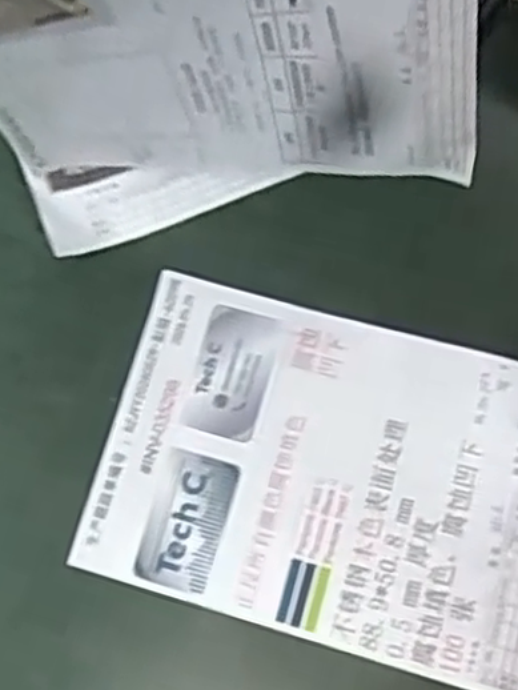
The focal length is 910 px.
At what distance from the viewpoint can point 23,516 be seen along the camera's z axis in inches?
23.30

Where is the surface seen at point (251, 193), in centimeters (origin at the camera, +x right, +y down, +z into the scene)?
(-0.6, -10.6, 64.8)

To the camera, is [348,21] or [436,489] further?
[436,489]

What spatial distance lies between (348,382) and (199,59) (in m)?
0.229

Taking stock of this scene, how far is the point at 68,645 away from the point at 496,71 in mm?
479

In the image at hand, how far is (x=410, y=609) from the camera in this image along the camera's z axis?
57.1 cm

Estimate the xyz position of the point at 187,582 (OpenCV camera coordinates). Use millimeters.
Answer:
(-46, 152, 577)

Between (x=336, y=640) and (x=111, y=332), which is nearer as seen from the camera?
(x=336, y=640)

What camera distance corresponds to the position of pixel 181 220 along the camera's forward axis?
646mm

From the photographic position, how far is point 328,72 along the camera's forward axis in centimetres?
50.5

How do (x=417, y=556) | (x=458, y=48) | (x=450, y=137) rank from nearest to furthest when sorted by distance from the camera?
(x=458, y=48) → (x=450, y=137) → (x=417, y=556)

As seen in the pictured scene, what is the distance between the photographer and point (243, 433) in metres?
0.604

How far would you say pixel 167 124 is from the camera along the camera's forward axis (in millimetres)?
566

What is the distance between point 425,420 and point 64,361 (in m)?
0.245

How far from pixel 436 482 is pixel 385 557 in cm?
5.8

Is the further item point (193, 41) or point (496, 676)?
point (496, 676)

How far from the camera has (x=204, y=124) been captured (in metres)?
0.560

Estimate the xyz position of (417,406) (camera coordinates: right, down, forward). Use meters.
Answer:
(0.103, 0.041, 0.606)

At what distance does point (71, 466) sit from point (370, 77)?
1.012ft

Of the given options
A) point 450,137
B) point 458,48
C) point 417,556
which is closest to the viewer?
point 458,48

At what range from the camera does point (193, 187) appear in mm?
647

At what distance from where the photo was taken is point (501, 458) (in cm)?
59.6

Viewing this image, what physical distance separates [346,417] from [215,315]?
11.3cm
